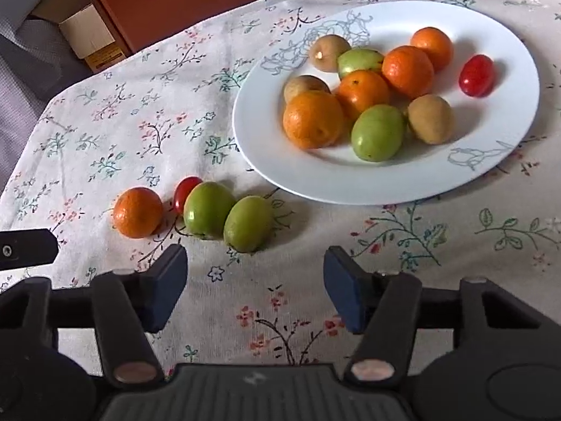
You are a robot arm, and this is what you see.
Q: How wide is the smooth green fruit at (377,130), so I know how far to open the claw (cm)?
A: 2.8
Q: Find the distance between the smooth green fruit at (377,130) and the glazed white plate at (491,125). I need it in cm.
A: 6.7
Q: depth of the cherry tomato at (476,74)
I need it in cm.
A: 20.9
